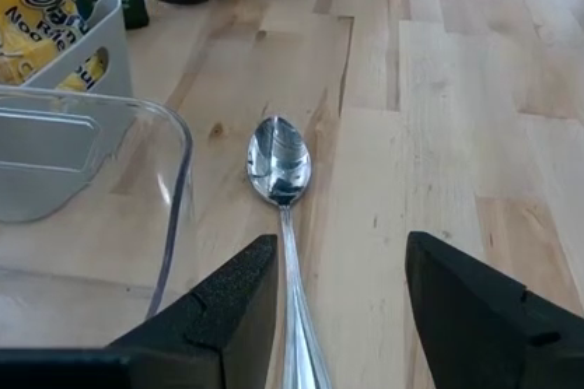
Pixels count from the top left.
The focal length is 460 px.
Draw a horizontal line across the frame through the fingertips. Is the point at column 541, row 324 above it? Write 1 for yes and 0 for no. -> 0.
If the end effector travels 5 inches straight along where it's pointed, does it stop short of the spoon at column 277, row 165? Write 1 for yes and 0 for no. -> 1
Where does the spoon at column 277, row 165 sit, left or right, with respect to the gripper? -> Left, I think.
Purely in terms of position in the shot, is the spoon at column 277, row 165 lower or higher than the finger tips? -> The spoon at column 277, row 165 is higher in the shot.
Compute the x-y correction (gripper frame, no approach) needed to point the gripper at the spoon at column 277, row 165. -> The gripper should go 1.0 inches left and 1.3 inches down.
